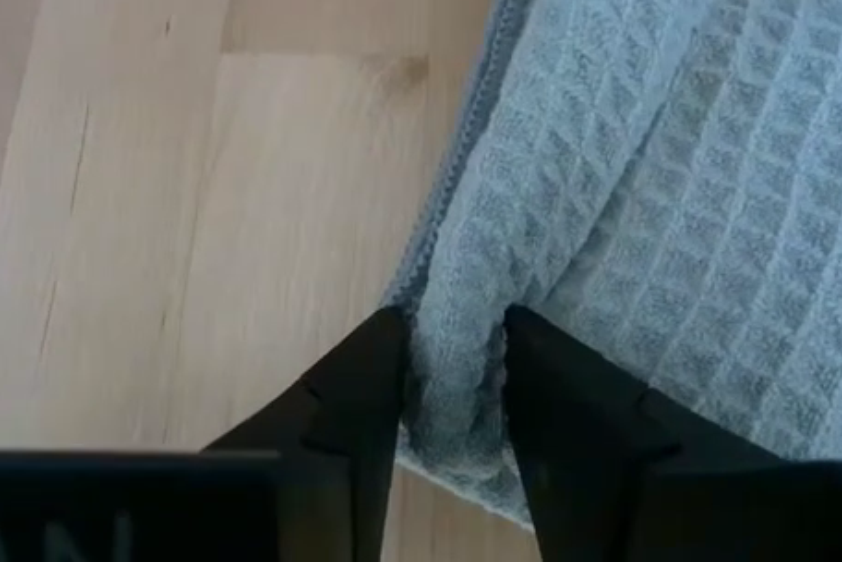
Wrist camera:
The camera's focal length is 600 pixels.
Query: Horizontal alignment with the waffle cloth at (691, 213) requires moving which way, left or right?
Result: right
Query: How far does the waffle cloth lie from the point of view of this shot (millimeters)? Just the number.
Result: 104
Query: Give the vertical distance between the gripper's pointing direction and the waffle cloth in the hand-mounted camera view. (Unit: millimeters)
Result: up by 23
